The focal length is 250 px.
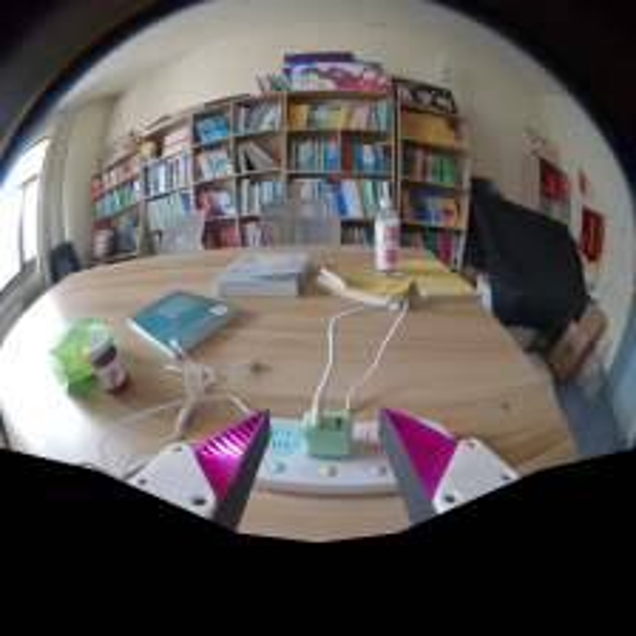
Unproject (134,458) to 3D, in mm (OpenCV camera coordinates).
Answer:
(-224, 172, 197)

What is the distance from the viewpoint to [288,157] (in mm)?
1562

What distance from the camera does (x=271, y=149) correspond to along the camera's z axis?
158.9cm

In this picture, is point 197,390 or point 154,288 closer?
point 197,390

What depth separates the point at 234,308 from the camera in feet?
1.604

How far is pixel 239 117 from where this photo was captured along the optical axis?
4.516 ft

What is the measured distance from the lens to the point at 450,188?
5.206ft

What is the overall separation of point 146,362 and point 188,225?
1759mm

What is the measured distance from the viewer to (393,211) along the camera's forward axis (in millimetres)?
561

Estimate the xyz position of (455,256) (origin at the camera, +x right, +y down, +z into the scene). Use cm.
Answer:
(113.1, -50.0, 178.4)

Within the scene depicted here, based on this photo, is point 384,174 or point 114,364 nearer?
point 114,364

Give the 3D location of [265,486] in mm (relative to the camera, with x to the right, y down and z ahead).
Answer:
(-50, 160, 191)

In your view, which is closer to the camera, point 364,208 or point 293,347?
point 293,347

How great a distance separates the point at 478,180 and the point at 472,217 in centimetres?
37.4

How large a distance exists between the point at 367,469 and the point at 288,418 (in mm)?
122

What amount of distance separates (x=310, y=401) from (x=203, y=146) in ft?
7.042

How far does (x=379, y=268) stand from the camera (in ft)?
2.053

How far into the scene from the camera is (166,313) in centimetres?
46.7

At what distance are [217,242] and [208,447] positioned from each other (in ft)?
6.908

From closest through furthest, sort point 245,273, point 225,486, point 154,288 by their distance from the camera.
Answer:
1. point 225,486
2. point 245,273
3. point 154,288

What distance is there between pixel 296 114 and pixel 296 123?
0.270 ft

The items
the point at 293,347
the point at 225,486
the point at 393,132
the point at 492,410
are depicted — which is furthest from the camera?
the point at 393,132

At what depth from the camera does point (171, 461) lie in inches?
3.15
